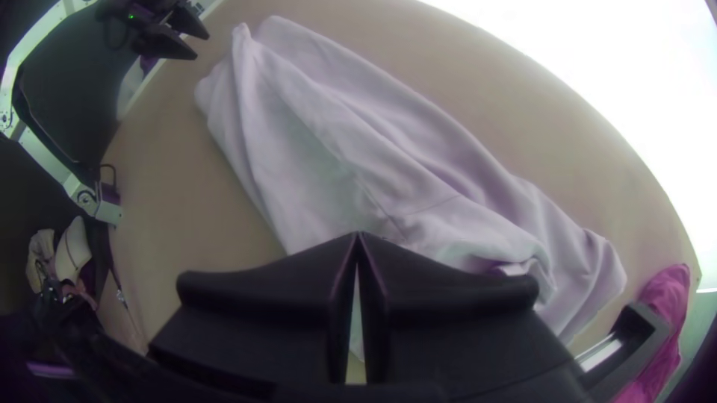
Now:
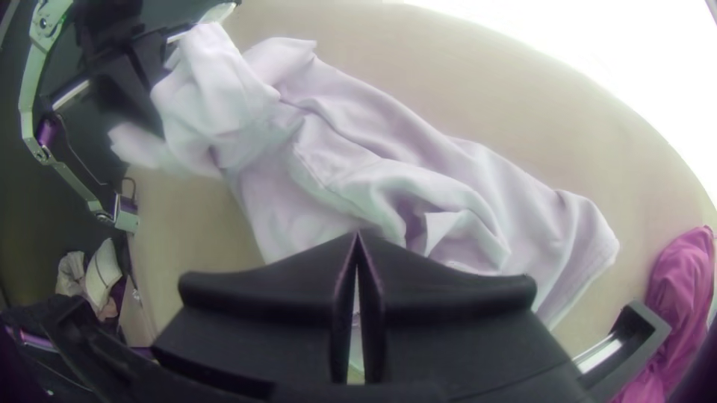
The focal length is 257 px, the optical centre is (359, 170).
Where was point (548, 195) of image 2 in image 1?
[580, 235]
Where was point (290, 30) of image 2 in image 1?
[320, 16]
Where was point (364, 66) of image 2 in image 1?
[415, 76]
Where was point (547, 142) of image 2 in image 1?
[579, 185]
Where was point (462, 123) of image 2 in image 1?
[514, 157]
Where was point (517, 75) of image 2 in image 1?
[560, 117]
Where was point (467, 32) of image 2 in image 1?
[517, 62]
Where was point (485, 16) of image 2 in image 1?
[533, 49]
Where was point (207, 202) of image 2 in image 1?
[214, 202]
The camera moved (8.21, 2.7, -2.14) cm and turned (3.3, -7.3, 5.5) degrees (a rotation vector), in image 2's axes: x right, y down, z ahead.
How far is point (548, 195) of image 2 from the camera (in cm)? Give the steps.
Same point in image 1: (580, 235)
Lens distortion: too large to triangulate
Depth by eye ≈ 15.6 cm
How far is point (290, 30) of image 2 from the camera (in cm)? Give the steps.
Same point in image 1: (320, 16)
Lens distortion: too large to triangulate
Depth by eye ≈ 39.0 cm
